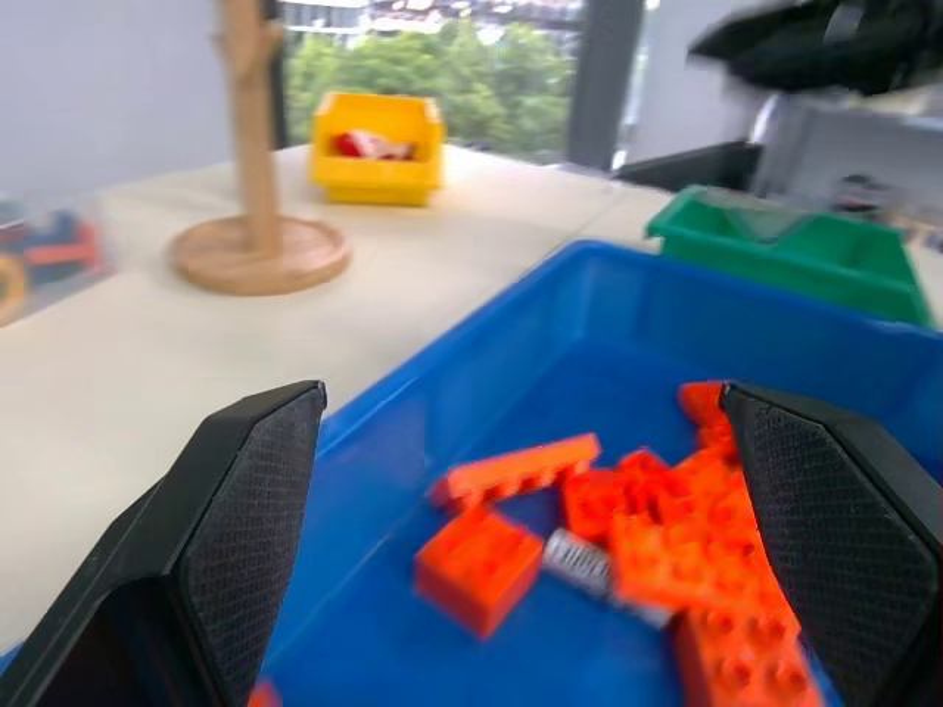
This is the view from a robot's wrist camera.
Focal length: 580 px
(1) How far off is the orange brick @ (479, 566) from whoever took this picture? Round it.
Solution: In this image, the depth of the orange brick @ (479, 566) is roughly 19 cm.
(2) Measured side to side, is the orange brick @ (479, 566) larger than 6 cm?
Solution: no
